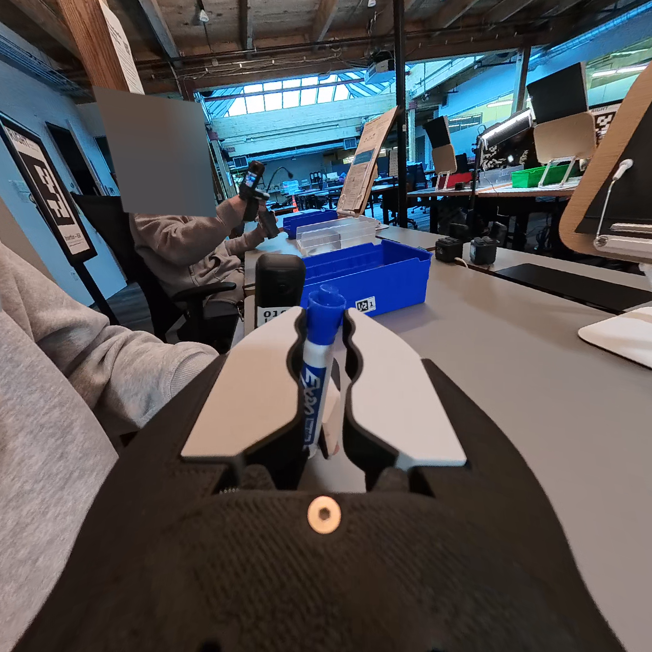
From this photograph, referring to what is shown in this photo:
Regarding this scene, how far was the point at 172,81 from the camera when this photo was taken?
4.71m

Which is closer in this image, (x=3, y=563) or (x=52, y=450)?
(x=3, y=563)

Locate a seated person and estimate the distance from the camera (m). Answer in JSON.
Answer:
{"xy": [183, 243], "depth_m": 0.956}

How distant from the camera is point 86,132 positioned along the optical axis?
4.59 metres

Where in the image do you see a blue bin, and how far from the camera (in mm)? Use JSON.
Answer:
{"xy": [366, 282], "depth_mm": 504}

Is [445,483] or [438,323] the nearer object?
[445,483]

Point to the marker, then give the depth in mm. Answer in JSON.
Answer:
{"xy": [313, 387], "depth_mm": 151}

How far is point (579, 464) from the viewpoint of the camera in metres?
0.24

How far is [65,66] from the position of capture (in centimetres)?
420.1

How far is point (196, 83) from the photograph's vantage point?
189.56 inches

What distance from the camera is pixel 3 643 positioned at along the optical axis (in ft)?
0.54

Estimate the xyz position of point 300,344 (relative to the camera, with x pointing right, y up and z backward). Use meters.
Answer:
(-0.010, -0.007, -0.103)

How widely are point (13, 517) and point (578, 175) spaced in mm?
2851

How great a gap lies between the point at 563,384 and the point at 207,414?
40.1cm

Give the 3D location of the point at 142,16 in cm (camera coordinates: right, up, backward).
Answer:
(-246.4, 415.2, -366.5)

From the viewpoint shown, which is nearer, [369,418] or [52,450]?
[369,418]

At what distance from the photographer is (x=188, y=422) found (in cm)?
7.1

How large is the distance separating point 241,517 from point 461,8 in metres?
7.34

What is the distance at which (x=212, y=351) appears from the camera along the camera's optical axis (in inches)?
13.89

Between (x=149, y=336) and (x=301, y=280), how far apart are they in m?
0.27
